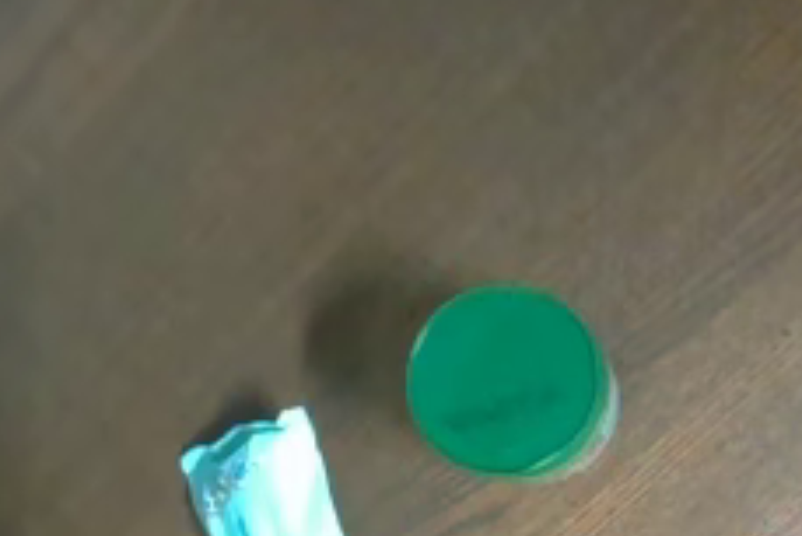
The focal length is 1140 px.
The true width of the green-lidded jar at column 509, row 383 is 6.9 cm.
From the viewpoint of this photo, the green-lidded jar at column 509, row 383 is 38.9 cm away.
